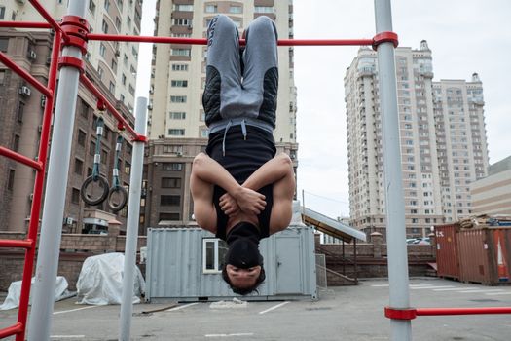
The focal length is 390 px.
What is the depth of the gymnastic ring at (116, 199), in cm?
510.9
